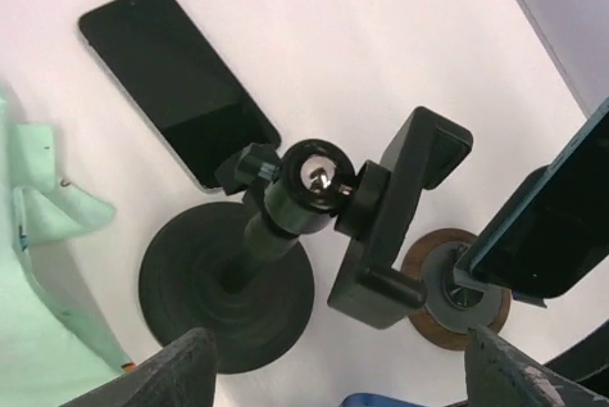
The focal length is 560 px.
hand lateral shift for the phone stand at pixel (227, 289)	Left 0.07 metres
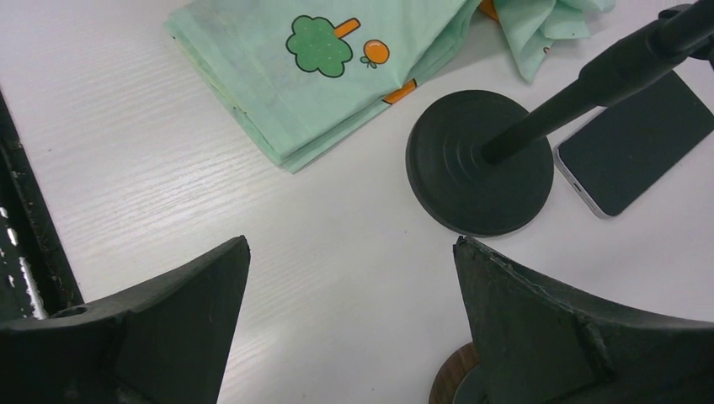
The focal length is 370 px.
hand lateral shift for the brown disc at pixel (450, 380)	Right 0.06 metres
